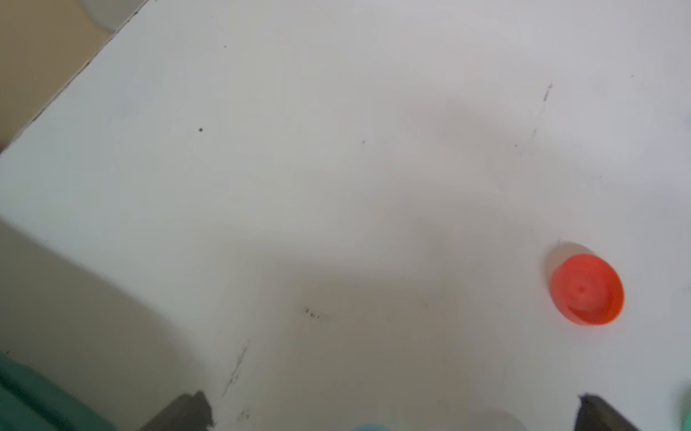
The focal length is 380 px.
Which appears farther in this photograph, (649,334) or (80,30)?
(80,30)

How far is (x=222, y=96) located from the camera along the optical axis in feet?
0.666

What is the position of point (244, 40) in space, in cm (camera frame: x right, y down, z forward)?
(-5.6, -9.3, 21.7)

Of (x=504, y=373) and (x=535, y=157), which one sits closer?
(x=504, y=373)

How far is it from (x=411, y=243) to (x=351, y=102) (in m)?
0.078

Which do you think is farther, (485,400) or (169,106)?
(169,106)

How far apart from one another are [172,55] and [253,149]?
0.255 ft

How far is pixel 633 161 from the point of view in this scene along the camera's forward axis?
168mm

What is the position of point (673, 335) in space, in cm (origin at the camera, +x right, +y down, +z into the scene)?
(13.2, 4.5, 13.9)

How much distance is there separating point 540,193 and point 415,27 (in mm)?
114

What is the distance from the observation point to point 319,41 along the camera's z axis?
0.696 feet

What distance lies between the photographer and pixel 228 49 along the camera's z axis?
0.215 meters

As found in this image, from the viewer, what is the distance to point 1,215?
0.617 ft

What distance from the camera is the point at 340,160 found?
182mm

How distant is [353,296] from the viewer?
0.158 m

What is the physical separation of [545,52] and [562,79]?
2.0cm

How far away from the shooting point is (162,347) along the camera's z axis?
15.8 cm
